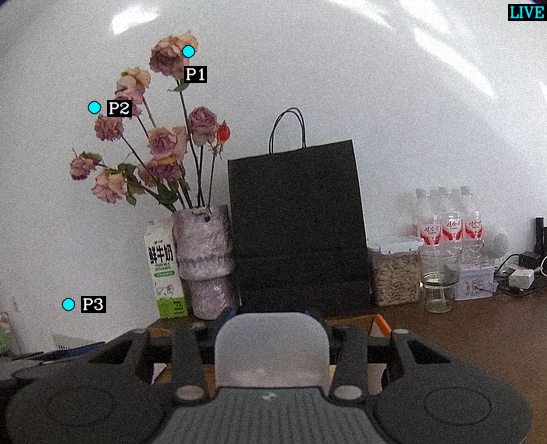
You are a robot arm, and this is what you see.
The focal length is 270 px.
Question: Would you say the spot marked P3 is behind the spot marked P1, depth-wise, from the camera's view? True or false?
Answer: True.

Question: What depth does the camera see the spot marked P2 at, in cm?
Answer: 71.1 cm.

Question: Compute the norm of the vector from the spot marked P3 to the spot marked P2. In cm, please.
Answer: 74.4 cm.

